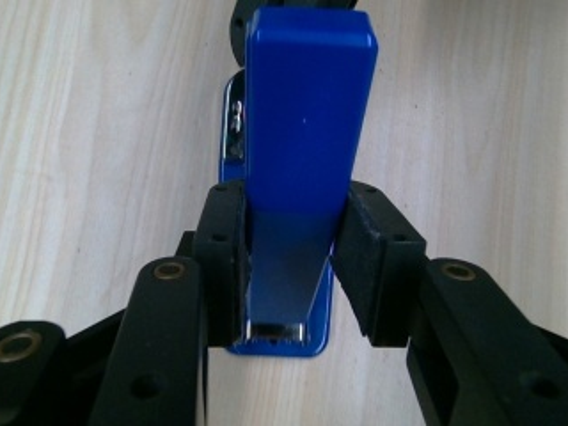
Of the blue top cover at (307, 98) and the spot at (139, 141), nearest the camera position is the blue top cover at (307, 98).
Of the spot at (352, 34) and the spot at (418, 23), nearest the camera position is the spot at (352, 34).
The distance between the lens and the spot at (155, 125) is 18.7 cm.
Seen from the camera, the spot at (414, 205) lies at a depth of 18.9 cm.
